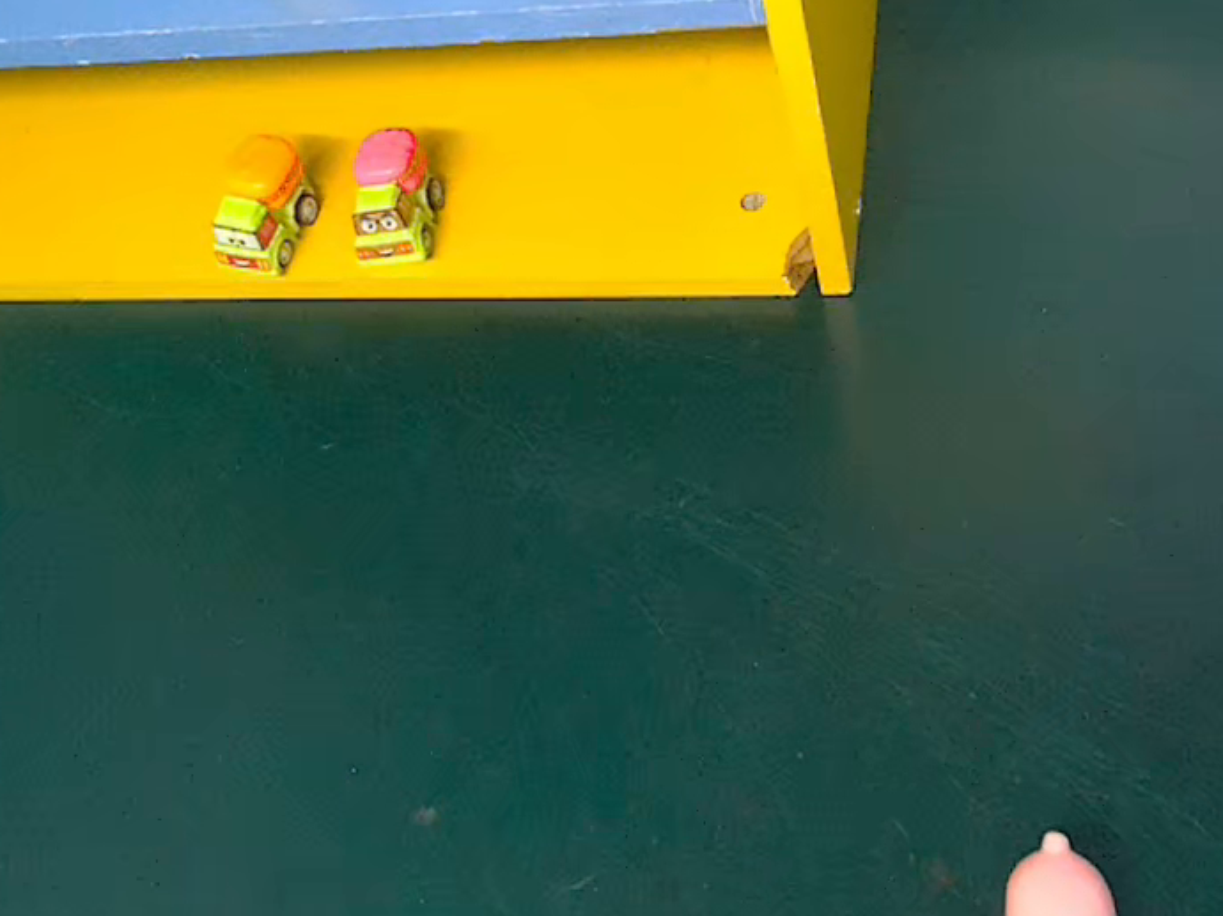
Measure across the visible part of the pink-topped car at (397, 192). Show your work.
True size ≈ 5.2 cm
Edges: (397, 130), (397, 261)
Size in pixels = 261 − 130 = 131 px
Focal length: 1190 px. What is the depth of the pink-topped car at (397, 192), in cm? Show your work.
Distance = focal length × true size / size in pixels = 1190 × 5.2 / 131 = 47.2 cm
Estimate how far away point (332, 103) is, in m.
0.574
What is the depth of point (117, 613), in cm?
45.7
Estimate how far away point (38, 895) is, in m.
0.403
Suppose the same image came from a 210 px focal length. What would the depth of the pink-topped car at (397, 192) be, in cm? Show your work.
Distance = focal length × true size / size in pixels = 210 × 5.2 / 131 = 8.3 cm
